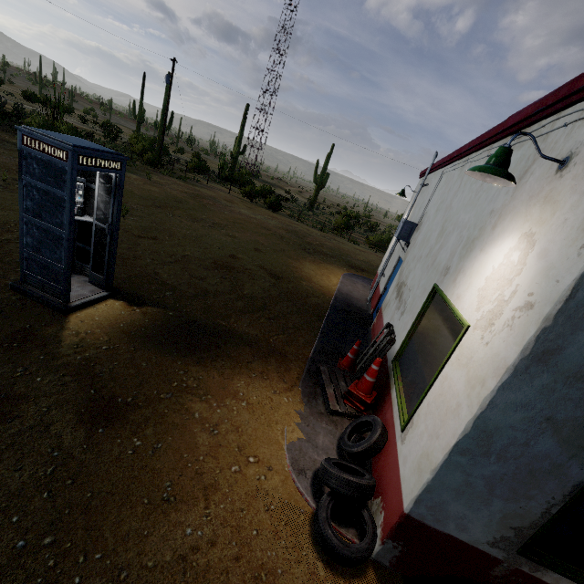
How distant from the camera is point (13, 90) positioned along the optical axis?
70250 mm

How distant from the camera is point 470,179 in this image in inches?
202

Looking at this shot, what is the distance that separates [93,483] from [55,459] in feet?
1.59

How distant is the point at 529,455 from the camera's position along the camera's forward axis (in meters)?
2.39

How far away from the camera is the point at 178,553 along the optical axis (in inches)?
103

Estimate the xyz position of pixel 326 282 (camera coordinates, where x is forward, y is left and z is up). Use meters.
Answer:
(11.80, -1.38, 0.39)

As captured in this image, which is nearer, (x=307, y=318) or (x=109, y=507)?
(x=109, y=507)

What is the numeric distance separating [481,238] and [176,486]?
4.60 m

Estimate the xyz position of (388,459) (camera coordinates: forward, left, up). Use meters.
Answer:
(3.73, -1.23, -2.14)

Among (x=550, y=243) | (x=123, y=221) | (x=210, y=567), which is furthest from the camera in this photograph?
(x=123, y=221)

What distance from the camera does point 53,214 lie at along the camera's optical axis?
4.53 metres

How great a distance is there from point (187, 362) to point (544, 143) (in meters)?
5.55

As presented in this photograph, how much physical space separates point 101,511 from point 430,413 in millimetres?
3387

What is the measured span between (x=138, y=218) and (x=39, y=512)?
10449 millimetres

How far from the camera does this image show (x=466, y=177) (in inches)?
212

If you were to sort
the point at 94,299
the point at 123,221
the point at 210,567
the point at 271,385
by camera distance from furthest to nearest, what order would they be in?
the point at 123,221
the point at 94,299
the point at 271,385
the point at 210,567

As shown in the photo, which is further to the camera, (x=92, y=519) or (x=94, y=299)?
(x=94, y=299)

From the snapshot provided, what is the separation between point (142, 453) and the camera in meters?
3.34

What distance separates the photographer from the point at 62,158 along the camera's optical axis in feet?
13.8

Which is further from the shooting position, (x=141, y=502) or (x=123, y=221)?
(x=123, y=221)

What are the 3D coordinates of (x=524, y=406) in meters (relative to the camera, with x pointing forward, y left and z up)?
(2.29, -1.82, -0.90)

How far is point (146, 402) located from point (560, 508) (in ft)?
14.8

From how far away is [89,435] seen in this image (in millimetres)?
3320
